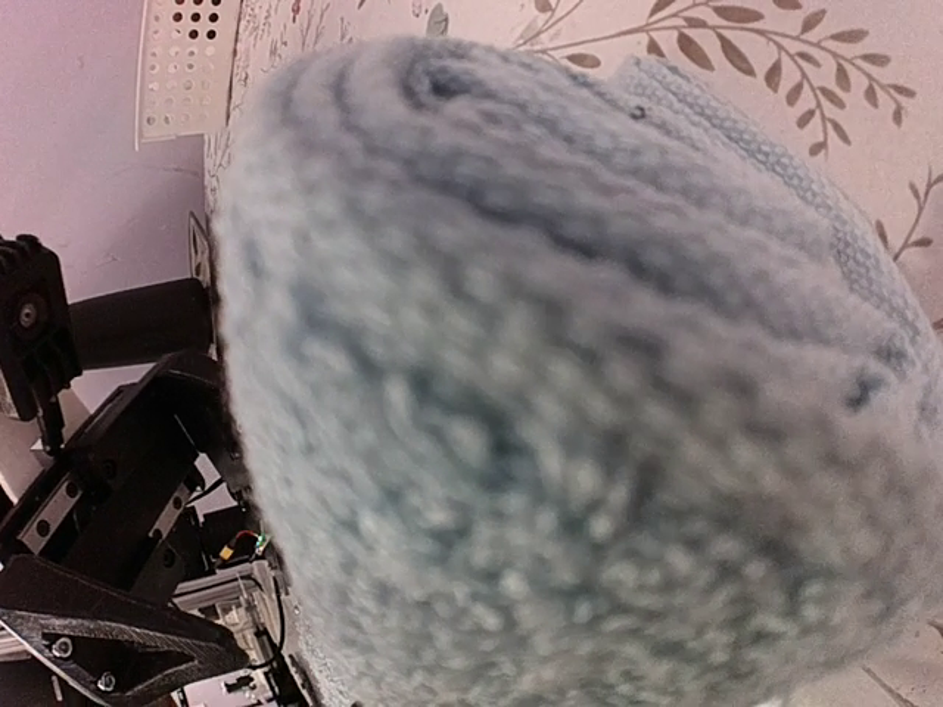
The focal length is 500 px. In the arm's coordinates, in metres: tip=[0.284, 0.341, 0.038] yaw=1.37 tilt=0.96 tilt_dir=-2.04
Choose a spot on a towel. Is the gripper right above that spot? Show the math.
Towel: pixel (584, 371)
Going straight down, the gripper lands at: (586, 549)
Error right in the image ~ 0.028 m
Error up in the image ~ 0.057 m
Image right, in the arm's axes = (cos(yaw), sin(yaw)) = (cos(1.37), sin(1.37)) = (0.199, 0.980)
Image up, in the arm's axes = (-sin(yaw), cos(yaw)) = (-0.980, 0.199)
Move = error right * image right + error up * image up = 0.028 * (0.199, 0.980) + 0.057 * (-0.980, 0.199) = (-0.050, 0.039) m
New position = tip + move = (0.284, 0.341) + (-0.050, 0.039) = (0.234, 0.380) m
Length of the move = sqrt((-0.050)**2 + 0.039**2) = 0.063 m
Lined up (within 0.02 m)? 0.063 >= 0.02, so no
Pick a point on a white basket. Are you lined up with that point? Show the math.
White basket: pixel (187, 36)
Going straight down, the gripper lands at: (586, 549)
Error right in the image ~ -0.359 m
Error up in the image ~ 0.262 m
Image right, in the arm's axes = (cos(yaw), sin(yaw)) = (cos(1.37), sin(1.37)) = (0.199, 0.980)
Image up, in the arm's axes = (-sin(yaw), cos(yaw)) = (-0.980, 0.199)
Move = error right * image right + error up * image up = -0.359 * (0.199, 0.980) + 0.262 * (-0.980, 0.199) = (-0.328, -0.300) m
New position = tip + move = (0.284, 0.341) + (-0.328, -0.300) = (-0.044, 0.041) m
Length of the move = sqrt((-0.328)**2 + (-0.300)**2) = 0.445 m
Lined up (within 0.02 m)? 0.445 >= 0.02, so no
